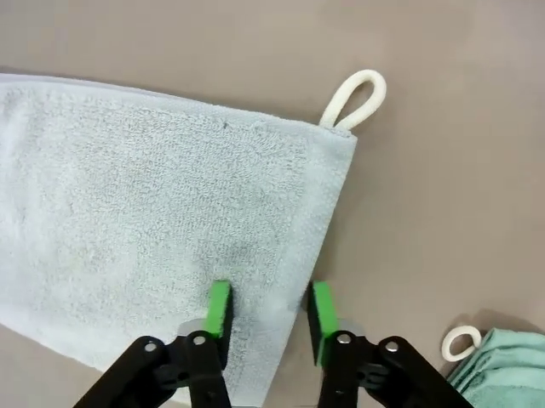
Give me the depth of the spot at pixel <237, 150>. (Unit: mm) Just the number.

133

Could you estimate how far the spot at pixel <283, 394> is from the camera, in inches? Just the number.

6.8

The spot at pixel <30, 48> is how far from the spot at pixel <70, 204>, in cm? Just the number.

9.8

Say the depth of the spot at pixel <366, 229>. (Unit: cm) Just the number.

14.3

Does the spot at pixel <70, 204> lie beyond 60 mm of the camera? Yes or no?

yes

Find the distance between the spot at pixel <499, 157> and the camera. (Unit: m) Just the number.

0.133

